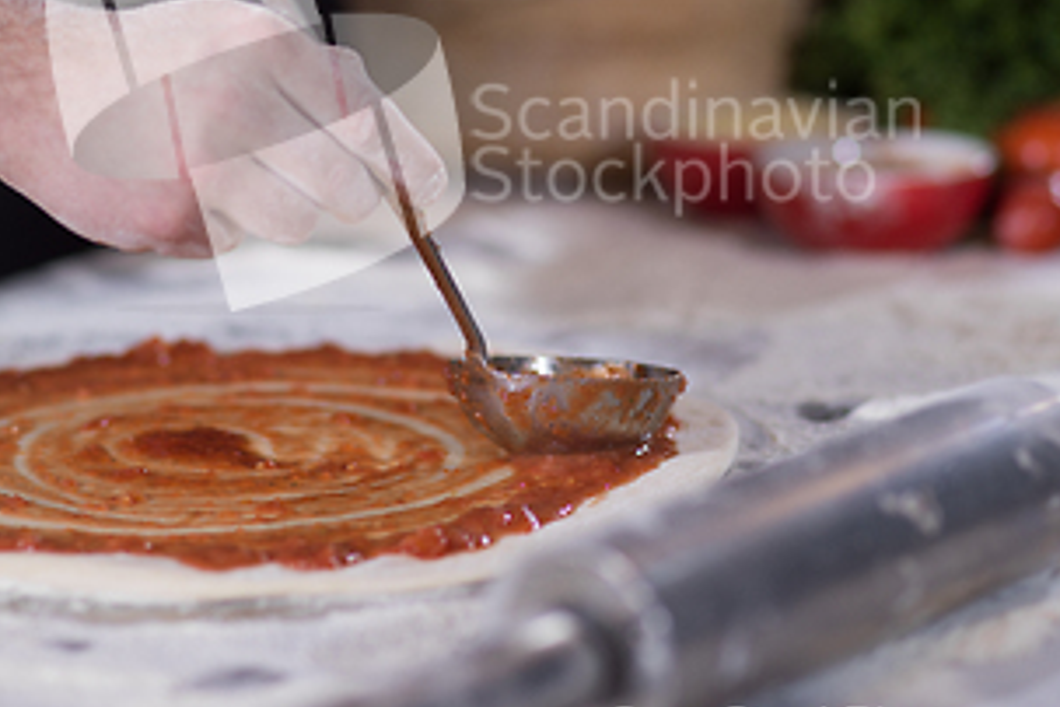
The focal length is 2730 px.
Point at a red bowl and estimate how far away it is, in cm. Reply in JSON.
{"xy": [876, 190], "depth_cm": 124.1}
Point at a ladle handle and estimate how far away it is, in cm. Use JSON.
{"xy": [295, 15], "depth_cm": 93.4}
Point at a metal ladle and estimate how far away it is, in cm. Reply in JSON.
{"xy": [495, 376], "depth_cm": 90.0}
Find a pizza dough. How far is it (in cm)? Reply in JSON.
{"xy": [152, 572], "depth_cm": 79.3}
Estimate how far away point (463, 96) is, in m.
1.426
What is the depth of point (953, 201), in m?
1.252
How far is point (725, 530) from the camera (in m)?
0.701
